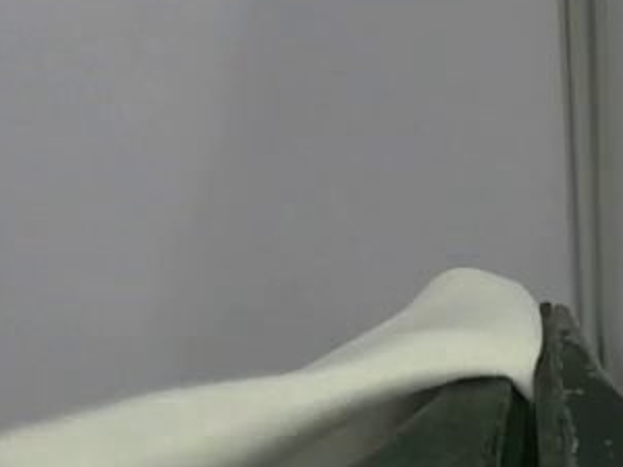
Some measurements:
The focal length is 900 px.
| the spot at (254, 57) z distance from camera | 26 inches |
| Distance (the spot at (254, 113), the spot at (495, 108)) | 8 inches |
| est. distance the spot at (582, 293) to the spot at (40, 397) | 18 inches |
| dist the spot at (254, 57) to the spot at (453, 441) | 23 inches |
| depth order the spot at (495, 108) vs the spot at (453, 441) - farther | The spot at (495, 108) |
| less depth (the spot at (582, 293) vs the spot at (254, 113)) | The spot at (254, 113) |
